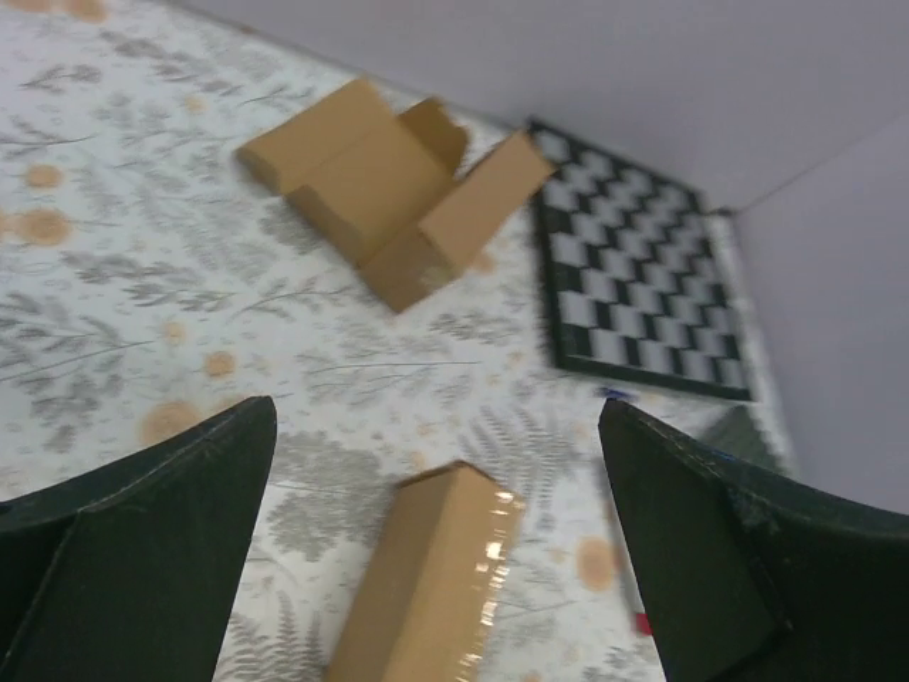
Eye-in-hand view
the box near (418, 624) side-to-side offset (cm)	left by 1.2
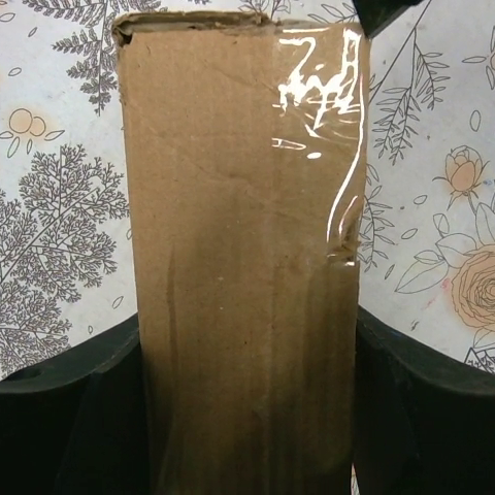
the taped brown cardboard box near (244, 105) side-to-side offset (cm)	left by 0.2
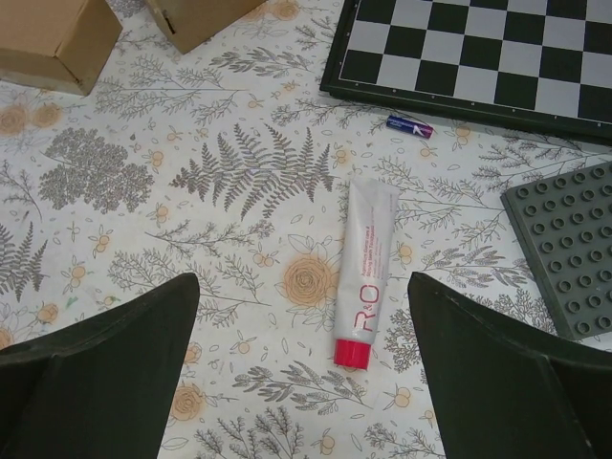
the red cap near (351, 354) side-to-side offset (cm)	right by 3.5
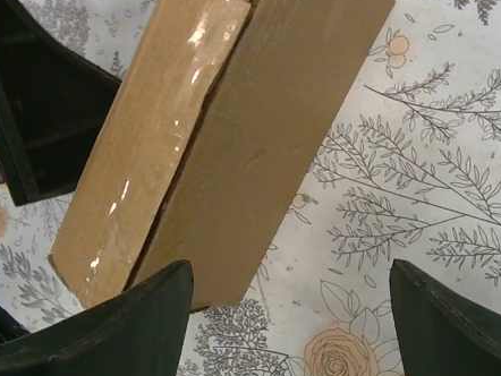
the taped box near (261, 33) side-to-side offset (cm)	left by 1.1
